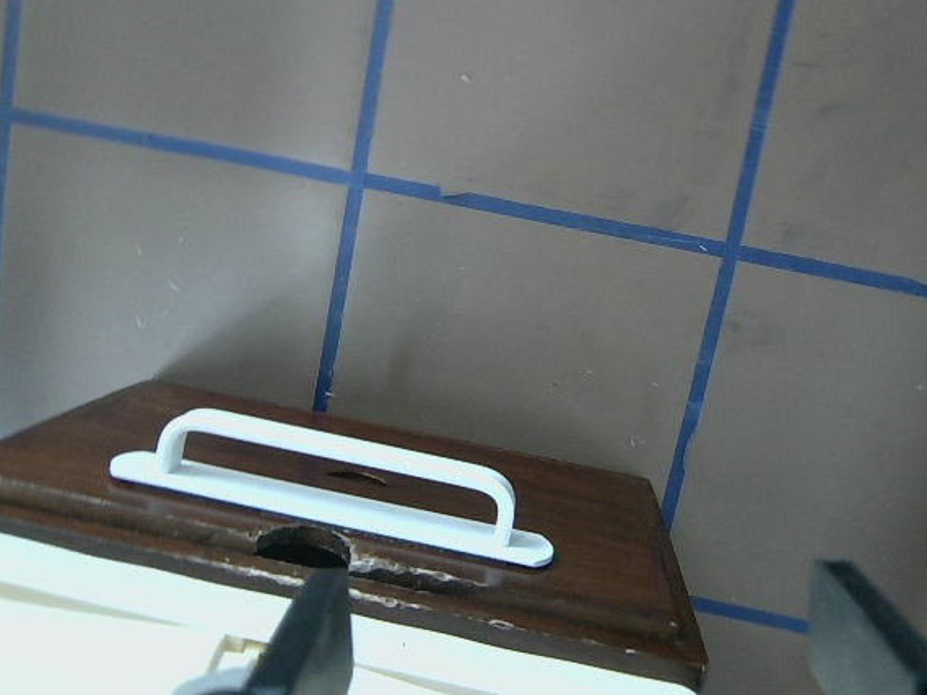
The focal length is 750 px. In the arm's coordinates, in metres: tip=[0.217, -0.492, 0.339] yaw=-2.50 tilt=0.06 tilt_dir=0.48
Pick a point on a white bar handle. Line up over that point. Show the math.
White bar handle: at (207, 419)
Where the gripper would land: (567, 350)
Offset right in the picture ≈ -0.167 m
Offset up in the picture ≈ -0.008 m
Picture right, in the arm's axes = (cos(yaw), sin(yaw)) = (cos(-2.50), sin(-2.50)) = (-0.801, -0.598)
Picture up, in the arm's axes = (-sin(yaw), cos(yaw)) = (0.598, -0.801)
Move = offset right × picture right + offset up × picture up = -0.167 × (-0.801, -0.598) + (-0.008) × (0.598, -0.801) = (0.129, 0.106) m
Goal = tip + move = (0.217, -0.492) + (0.129, 0.106) = (0.346, -0.386) m
Distance to move = √(0.129² + 0.106²) = 0.167 m
Already lined up (within 0.02 m)? 0.167 ≥ 0.02, so no
